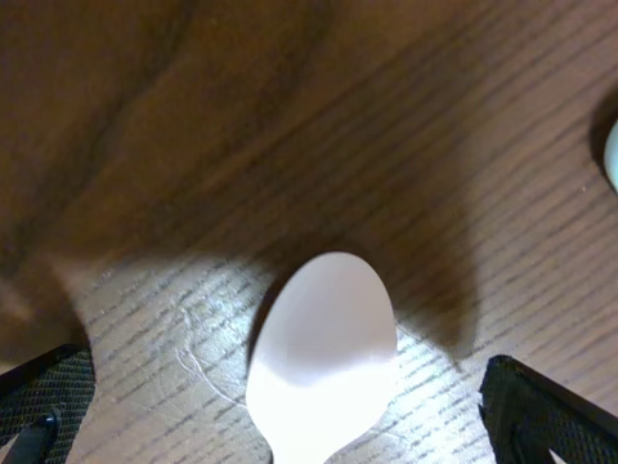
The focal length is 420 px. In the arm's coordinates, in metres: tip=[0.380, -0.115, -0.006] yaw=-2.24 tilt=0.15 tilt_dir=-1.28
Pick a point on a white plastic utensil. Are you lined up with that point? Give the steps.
White plastic utensil: pixel (322, 362)
Going straight down, the gripper lands at: (281, 378)
Gap right in the picture: about 0.008 m
Gap up in the picture: about 0.004 m
Picture right, in the arm's axes = (cos(yaw), sin(yaw)) = (cos(-2.24), sin(-2.24)) = (-0.620, -0.784)
Picture up, in the arm's axes = (-sin(yaw), cos(yaw)) = (0.784, -0.620)
Move = gap right * picture right + gap up * picture up = 0.008 * (-0.620, -0.784) + 0.004 * (0.784, -0.620) = (-0.002, -0.009) m
Target = tip + move = (0.380, -0.115) + (-0.002, -0.009) = (0.378, -0.124) m
Distance to move = sqrt((-0.002)^2 + (-0.009)^2) = 0.009 m
Lined up (within 0.02 m)? 0.009 < 0.02, so yes
